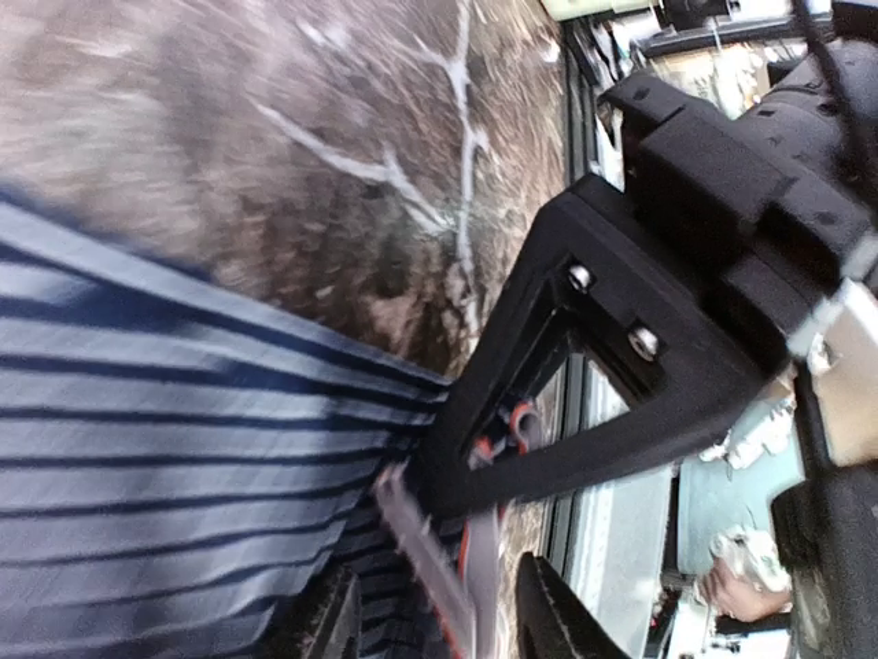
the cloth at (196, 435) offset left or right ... left 4 cm
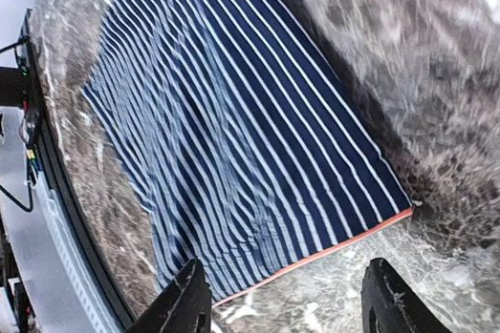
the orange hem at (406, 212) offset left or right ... right 5 cm
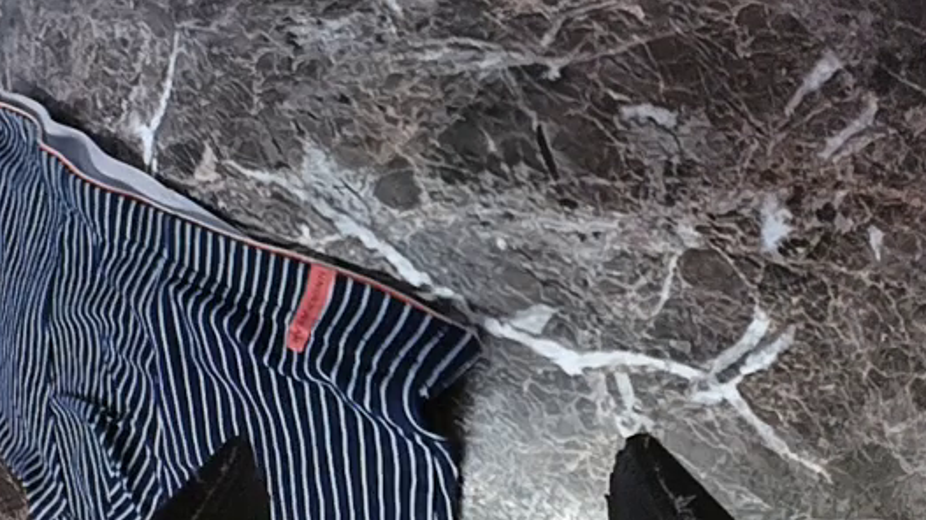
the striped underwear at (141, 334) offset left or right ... left 13 cm
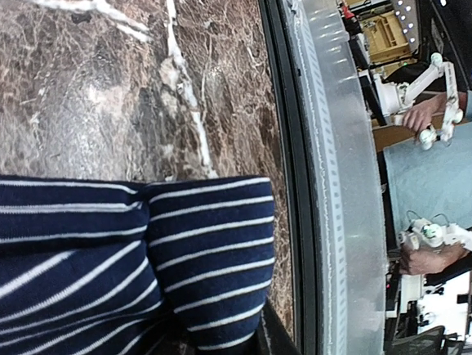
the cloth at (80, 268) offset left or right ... left 3 cm
